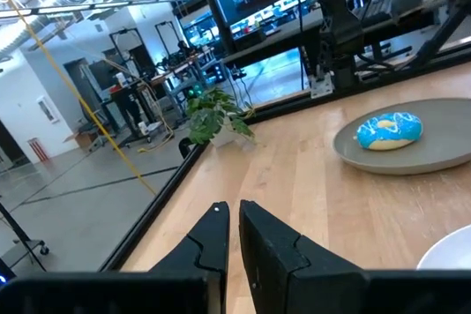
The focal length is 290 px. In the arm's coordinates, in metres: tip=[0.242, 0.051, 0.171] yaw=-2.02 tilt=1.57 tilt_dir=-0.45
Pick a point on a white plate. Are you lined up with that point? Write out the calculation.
White plate: at (458, 251)
Spot straight below the gripper: below the picture
Offset right in the picture ≈ 0.145 m
Offset up in the picture ≈ 0.095 m
Picture right, in the arm's axes = (cos(yaw), sin(yaw)) = (cos(-2.02), sin(-2.02)) = (-0.434, -0.901)
Picture up, in the arm's axes = (-sin(yaw), cos(yaw)) = (0.901, -0.434)
Move = offset right * picture right + offset up * picture up = 0.145 * (-0.434, -0.901) + 0.095 * (0.901, -0.434) = (0.023, -0.172) m
New position = tip + move = (0.242, 0.051) + (0.023, -0.172) = (0.265, -0.121) m
Distance to move = sqrt(0.023^2 + (-0.172)^2) = 0.174 m
Lined up (within 0.02 m)? 0.174 >= 0.02, so no
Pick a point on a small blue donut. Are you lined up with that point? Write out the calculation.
Small blue donut: at (391, 130)
Spot straight below the gripper: below the picture
Offset right in the picture ≈ 0.214 m
Offset up in the picture ≈ 0.290 m
Picture right, in the arm's axes = (cos(yaw), sin(yaw)) = (cos(-2.02), sin(-2.02)) = (-0.434, -0.901)
Picture up, in the arm's axes = (-sin(yaw), cos(yaw)) = (0.901, -0.434)
Move = offset right * picture right + offset up * picture up = 0.214 * (-0.434, -0.901) + 0.290 * (0.901, -0.434) = (0.168, -0.319) m
New position = tip + move = (0.242, 0.051) + (0.168, -0.319) = (0.410, -0.268) m
Distance to move = sqrt(0.168^2 + (-0.319)^2) = 0.361 m
Lined up (within 0.02 m)? 0.361 >= 0.02, so no
